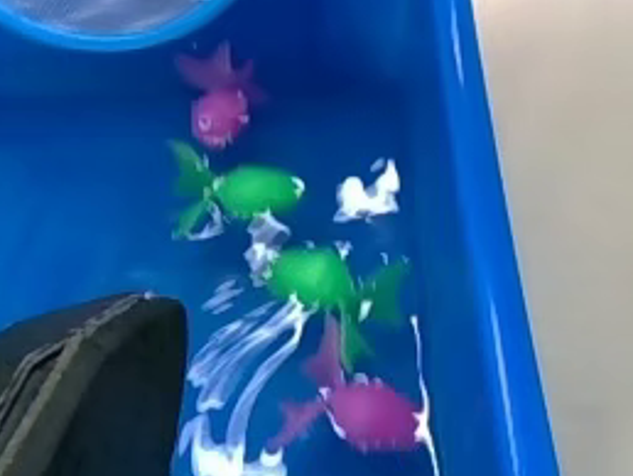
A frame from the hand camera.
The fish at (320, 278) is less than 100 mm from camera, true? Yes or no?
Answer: no
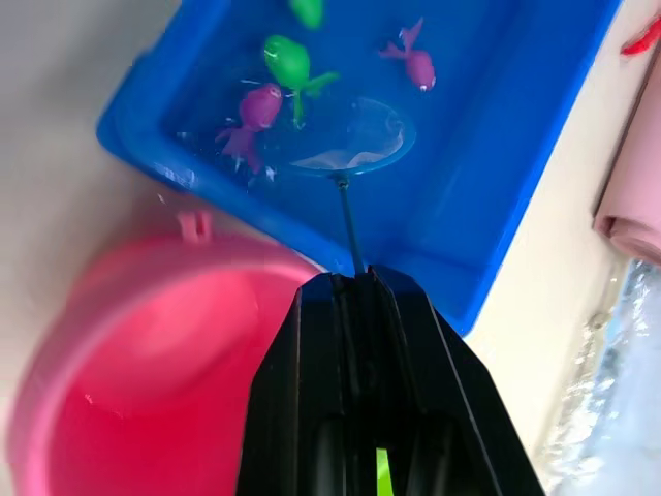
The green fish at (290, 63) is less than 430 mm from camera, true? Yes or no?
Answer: yes
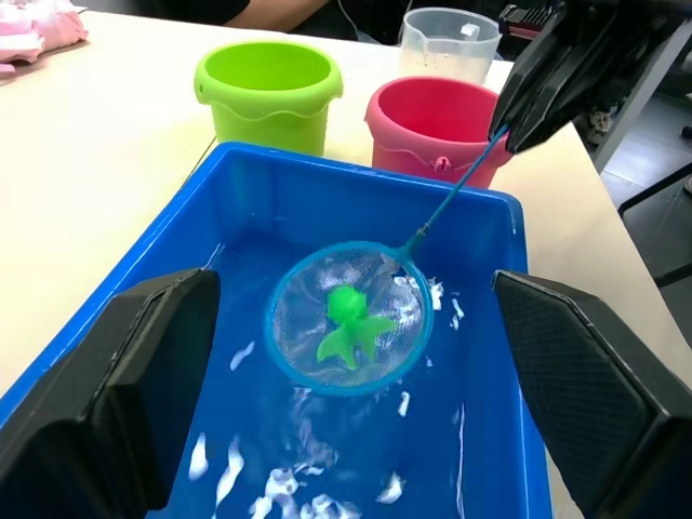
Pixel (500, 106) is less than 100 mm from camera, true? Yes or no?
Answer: no
